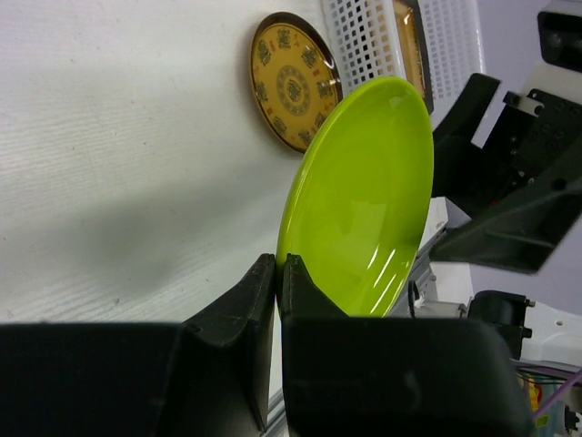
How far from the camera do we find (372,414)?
0.095 ft

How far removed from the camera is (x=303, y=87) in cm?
40.2

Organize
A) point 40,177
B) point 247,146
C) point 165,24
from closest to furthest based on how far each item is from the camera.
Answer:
point 40,177 < point 165,24 < point 247,146

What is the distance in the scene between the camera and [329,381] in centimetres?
3.1

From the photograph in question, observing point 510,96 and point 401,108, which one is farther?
point 510,96

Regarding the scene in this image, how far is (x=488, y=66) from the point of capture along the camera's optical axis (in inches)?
25.51

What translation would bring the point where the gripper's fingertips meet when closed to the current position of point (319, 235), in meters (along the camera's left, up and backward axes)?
(-0.019, 0.010, -0.034)

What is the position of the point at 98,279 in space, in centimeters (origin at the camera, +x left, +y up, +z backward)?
(13.1, -3.7, -23.7)

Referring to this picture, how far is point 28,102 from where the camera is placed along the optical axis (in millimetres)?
211

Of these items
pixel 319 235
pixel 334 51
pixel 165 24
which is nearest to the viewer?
pixel 319 235

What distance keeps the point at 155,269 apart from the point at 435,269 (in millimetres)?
547

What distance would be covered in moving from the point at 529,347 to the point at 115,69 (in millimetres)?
535

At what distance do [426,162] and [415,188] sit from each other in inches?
0.72

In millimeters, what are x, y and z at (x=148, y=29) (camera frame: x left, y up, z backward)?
(111, 148, -269)

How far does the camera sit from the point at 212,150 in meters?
0.310

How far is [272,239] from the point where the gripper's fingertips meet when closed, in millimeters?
211

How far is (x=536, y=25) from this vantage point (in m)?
0.589

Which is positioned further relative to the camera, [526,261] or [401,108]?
[526,261]

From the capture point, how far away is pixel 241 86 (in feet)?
1.105

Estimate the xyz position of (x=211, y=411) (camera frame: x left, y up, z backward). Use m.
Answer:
(0.013, -0.031, -0.057)

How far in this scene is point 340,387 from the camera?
0.031 metres

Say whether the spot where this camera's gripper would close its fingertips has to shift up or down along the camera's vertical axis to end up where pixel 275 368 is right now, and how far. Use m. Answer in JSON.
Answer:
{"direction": "down", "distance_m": 0.129}

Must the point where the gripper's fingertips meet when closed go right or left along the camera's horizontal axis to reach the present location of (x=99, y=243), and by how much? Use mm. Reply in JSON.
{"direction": "left", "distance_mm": 125}

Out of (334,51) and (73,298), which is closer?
(73,298)

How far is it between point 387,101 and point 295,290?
11.8 centimetres

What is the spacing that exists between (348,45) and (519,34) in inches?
15.42

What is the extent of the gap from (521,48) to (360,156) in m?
0.617
